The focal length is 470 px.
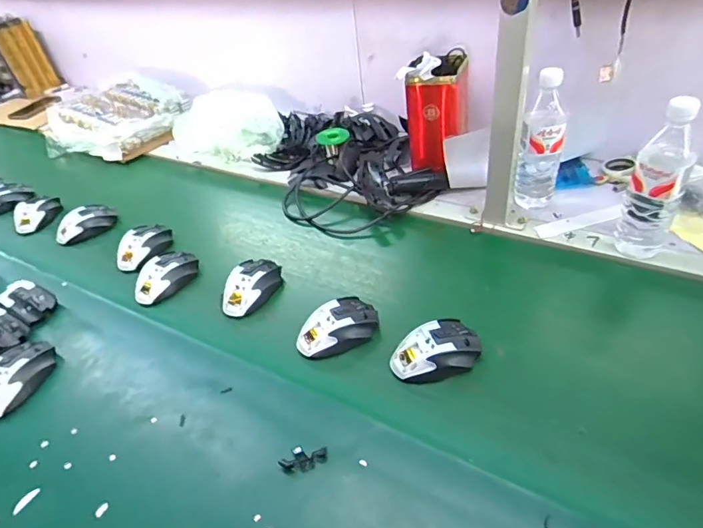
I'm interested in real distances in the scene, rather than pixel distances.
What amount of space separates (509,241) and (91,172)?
995 millimetres

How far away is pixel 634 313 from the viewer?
66.2 cm

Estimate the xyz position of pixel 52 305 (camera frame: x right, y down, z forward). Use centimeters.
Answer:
(-47.6, 6.7, 75.1)

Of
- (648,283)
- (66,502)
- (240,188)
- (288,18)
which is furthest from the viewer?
(288,18)

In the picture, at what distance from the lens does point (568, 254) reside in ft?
2.338

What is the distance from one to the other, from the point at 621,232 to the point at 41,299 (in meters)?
0.897

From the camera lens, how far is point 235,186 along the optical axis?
1.038 metres

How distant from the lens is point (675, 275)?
0.674 m

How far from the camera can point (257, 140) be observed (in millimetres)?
1078

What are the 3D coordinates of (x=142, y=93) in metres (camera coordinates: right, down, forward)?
(-0.566, -0.461, 1.282)

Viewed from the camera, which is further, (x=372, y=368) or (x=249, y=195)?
(x=249, y=195)

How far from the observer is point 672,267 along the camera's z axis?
0.683 m

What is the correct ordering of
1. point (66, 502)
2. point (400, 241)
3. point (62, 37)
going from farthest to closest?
point (62, 37) → point (400, 241) → point (66, 502)

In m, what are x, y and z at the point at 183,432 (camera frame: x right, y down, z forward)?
(-0.200, 0.201, 0.562)

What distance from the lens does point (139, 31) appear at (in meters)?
1.401

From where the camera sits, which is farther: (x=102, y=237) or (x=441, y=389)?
(x=102, y=237)

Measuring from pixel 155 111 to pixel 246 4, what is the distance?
0.351m

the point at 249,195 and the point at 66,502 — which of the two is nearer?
the point at 66,502

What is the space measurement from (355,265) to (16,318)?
0.517 m

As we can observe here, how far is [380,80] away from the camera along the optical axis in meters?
1.073

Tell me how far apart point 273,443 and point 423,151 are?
603mm

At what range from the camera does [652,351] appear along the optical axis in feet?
2.077
